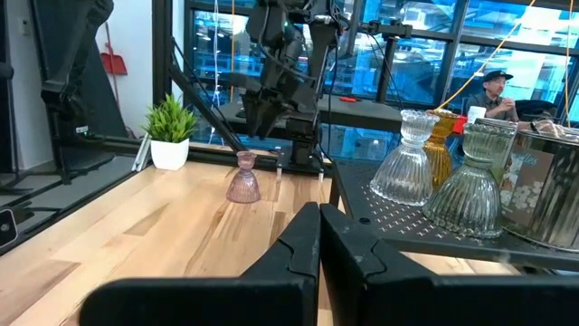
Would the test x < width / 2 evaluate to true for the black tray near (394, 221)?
No.

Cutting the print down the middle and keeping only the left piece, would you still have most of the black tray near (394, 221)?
No.

